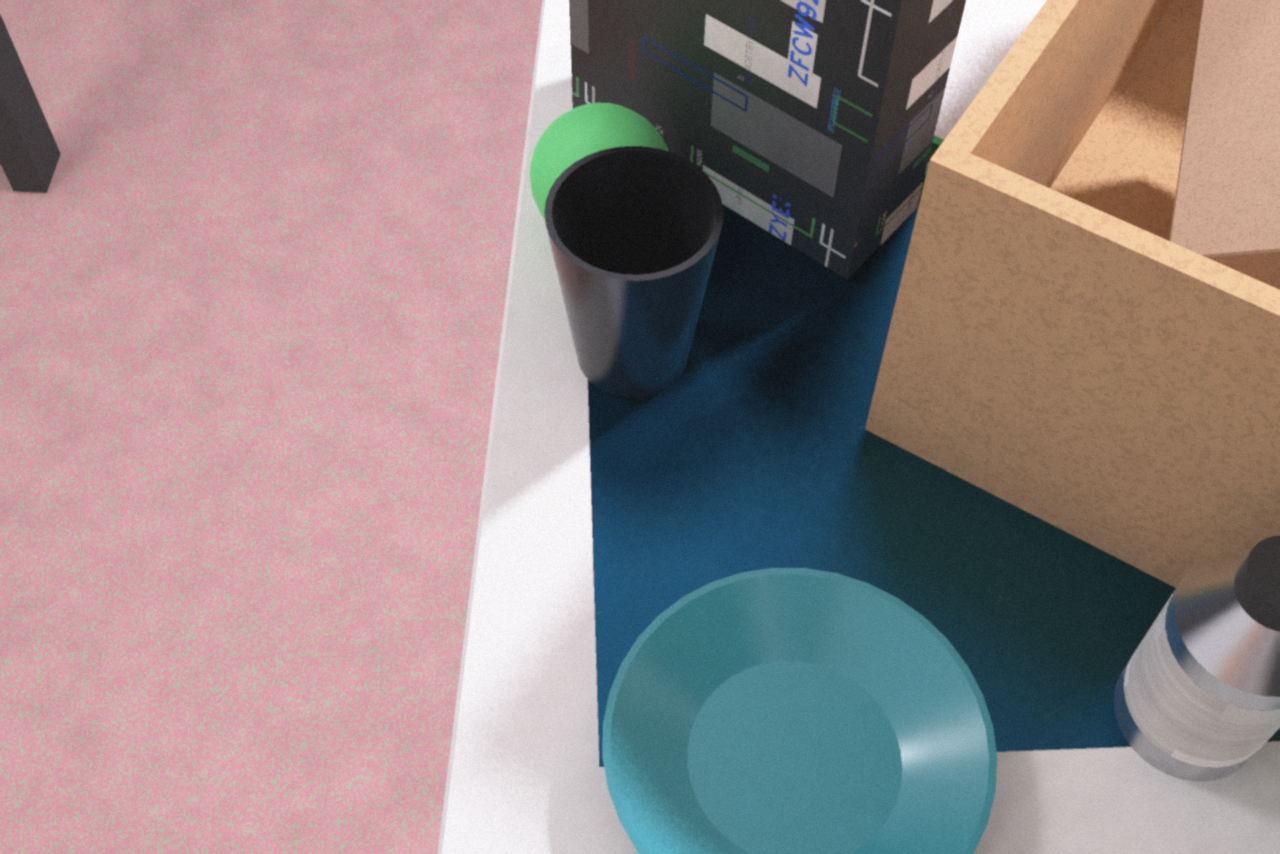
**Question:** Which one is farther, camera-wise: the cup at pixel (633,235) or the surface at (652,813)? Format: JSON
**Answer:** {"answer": "cup at pixel (633,235)"}

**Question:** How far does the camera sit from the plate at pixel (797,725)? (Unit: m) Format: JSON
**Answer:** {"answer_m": 0.593}

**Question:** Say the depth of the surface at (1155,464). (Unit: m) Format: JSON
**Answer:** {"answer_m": 0.584}

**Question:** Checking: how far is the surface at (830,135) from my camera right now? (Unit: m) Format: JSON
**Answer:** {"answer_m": 0.661}

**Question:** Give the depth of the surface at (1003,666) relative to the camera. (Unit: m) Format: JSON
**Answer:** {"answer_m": 0.612}

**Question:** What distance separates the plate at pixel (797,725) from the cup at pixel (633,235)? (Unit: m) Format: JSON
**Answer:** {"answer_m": 0.225}

